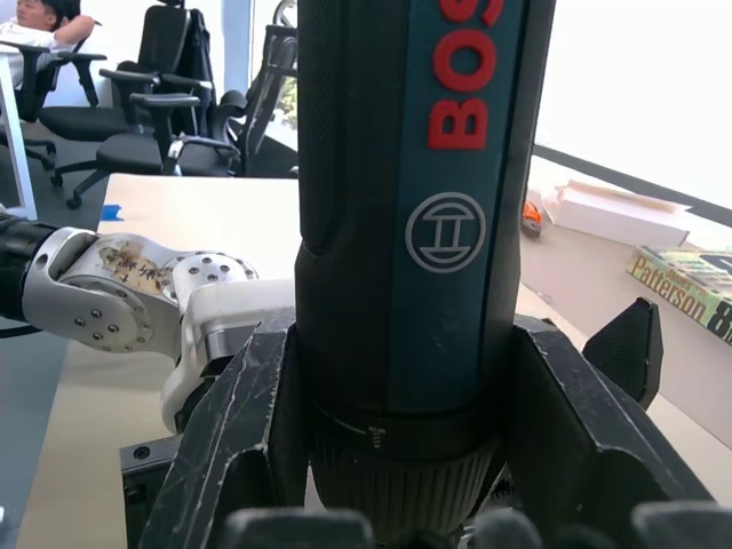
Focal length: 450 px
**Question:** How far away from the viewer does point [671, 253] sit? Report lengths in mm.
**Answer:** Close to 528 mm.

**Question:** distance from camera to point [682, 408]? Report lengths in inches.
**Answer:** Close to 13.1 in.

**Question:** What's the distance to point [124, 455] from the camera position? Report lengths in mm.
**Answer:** That's 161 mm.

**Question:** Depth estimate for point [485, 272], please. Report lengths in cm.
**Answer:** That's 6.6 cm.

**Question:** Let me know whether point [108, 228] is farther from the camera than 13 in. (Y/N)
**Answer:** Y

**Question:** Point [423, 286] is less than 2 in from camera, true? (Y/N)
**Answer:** N

